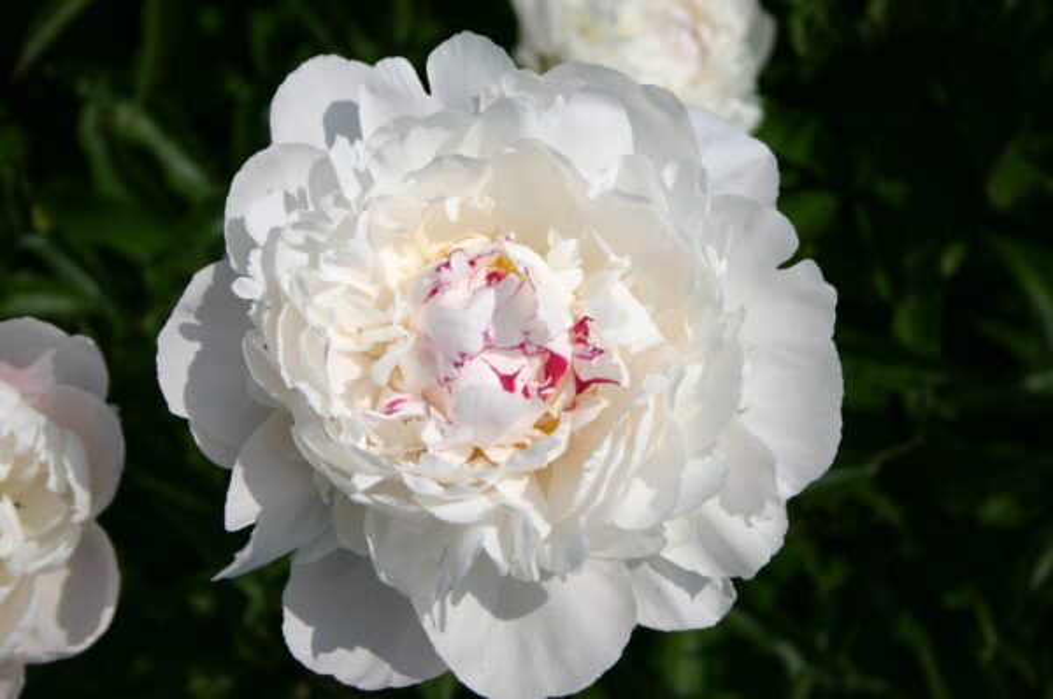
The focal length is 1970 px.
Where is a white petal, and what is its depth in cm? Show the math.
Position in the image: (783, 345)
Edge pixels: (752, 204), (811, 478)
Size in pixels = √((811 - 752)² + (478 - 204)²) = 280 px
Physical size ≈ 6.3 cm
Depth = focal length · physical size / size in pixels = 1970 · 6.3 / 280 = 44.3 cm
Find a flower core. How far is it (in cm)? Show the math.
Position in the image: (490, 355)
Edge pixels: (408, 455), (555, 273)
Size in pixels = √((555 - 408)² + (455 - 273)²) = 234 px
Physical size ≈ 5.1 cm
Depth = focal length · physical size / size in pixels = 1970 · 5.1 / 234 = 42.9 cm
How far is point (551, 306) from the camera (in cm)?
42.6
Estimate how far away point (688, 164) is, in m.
0.437
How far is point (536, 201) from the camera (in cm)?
44.0
